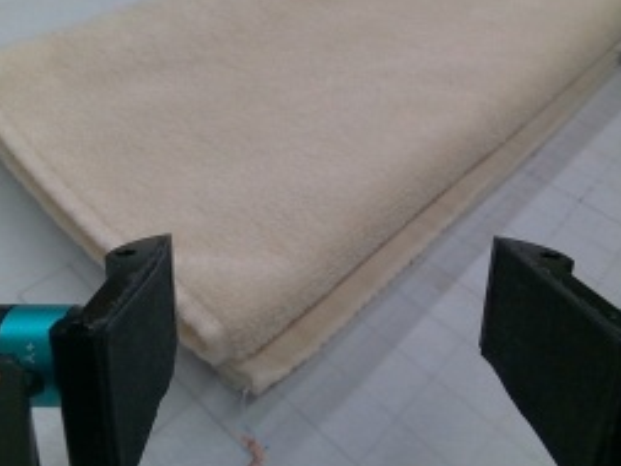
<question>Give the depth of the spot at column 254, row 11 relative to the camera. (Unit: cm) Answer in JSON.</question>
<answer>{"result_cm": 26.2}</answer>
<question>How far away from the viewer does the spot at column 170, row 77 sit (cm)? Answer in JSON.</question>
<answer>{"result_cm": 22.6}</answer>
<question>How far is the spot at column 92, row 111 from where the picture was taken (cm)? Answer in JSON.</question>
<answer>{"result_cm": 20.7}</answer>
